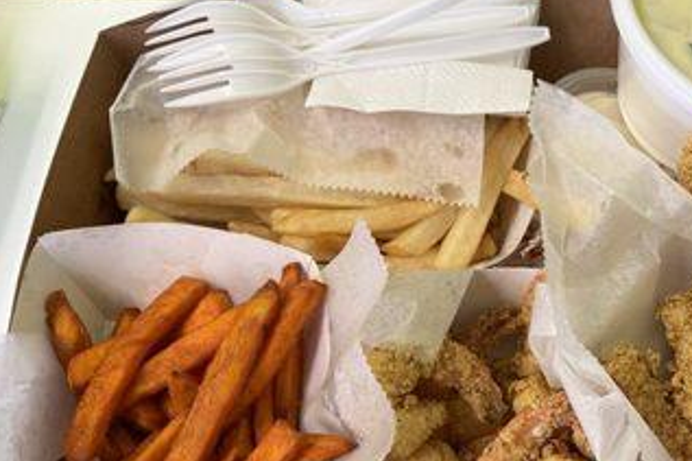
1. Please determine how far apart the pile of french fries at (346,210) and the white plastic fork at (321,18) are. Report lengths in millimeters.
About 78 millimeters
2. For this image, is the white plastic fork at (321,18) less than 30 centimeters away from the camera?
No
